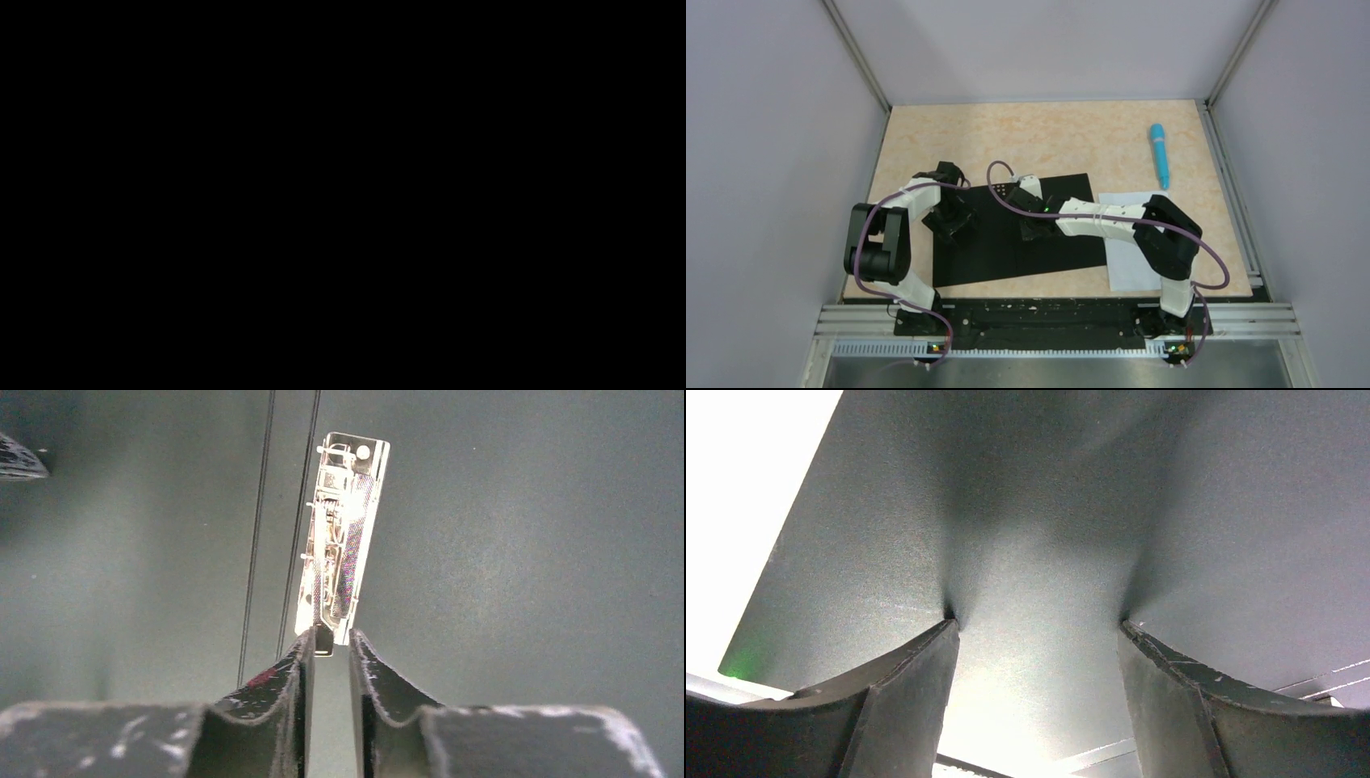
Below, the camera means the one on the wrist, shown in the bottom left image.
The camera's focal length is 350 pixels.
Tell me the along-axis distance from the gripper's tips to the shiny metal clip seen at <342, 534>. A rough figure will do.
4 centimeters
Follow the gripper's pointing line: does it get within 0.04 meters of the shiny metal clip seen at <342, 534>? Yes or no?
yes
